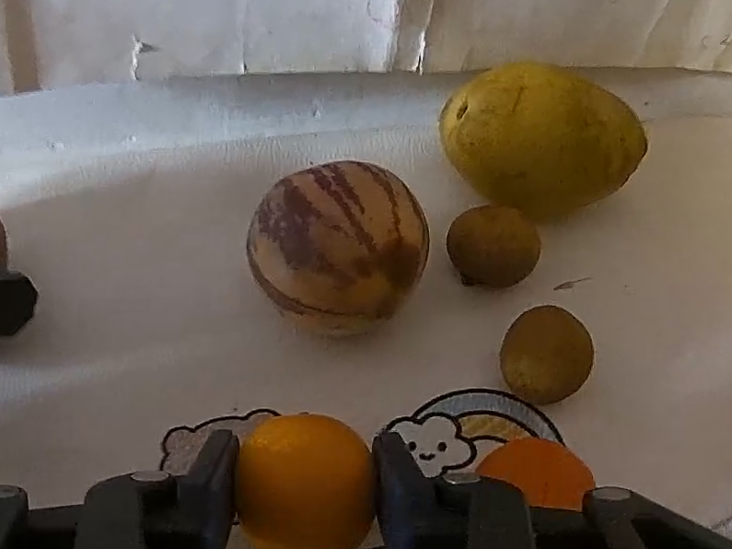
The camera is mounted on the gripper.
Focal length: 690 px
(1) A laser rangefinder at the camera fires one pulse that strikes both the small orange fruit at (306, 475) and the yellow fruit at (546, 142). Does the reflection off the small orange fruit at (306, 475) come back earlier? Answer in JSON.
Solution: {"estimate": "yes"}
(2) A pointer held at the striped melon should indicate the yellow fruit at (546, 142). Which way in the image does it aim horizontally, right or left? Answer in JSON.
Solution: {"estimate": "right"}
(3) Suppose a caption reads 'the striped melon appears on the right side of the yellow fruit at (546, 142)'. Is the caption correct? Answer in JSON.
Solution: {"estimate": "no"}
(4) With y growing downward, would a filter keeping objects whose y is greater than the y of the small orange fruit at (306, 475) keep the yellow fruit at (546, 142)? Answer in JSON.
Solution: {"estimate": "no"}
